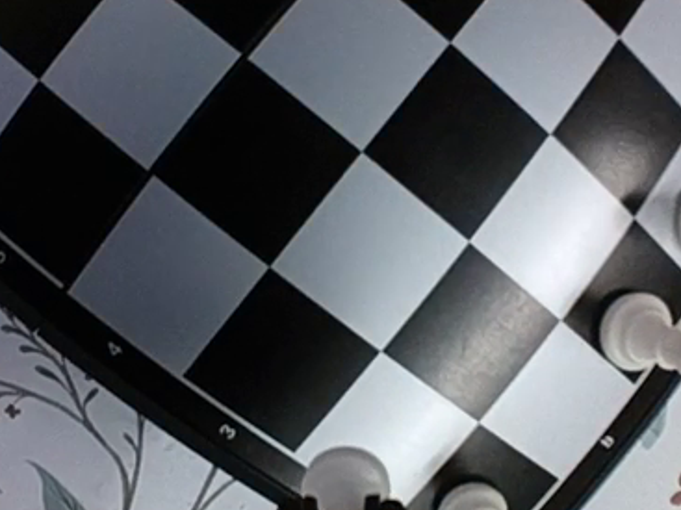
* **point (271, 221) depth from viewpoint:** 13.3 centimeters
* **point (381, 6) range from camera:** 12.9 centimeters
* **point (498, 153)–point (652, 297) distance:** 5.4 centimeters
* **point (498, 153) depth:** 13.7 centimeters
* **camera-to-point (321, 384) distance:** 14.0 centimeters
